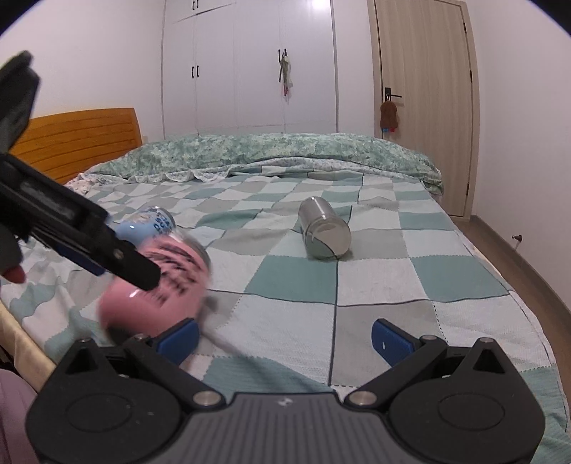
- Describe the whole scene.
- A bedroom with white walls holds a bed covered in a green, white and grey patchwork spread, with a few objects lying on top, including a pinkish one and a grey cylinder. Dark gripper parts show at the left and bottom edges of the photo. Pale wardrobe doors and a light wooden door stand in the background.
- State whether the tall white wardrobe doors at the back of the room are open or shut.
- The wardrobe doors are shut.
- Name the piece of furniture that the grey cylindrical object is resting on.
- The bed
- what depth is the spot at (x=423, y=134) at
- 1797 millimetres.
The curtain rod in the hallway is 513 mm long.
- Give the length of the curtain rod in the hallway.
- The curtain rod in the hallway is 513 mm long.
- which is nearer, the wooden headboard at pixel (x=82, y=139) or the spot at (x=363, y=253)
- The spot at (x=363, y=253).
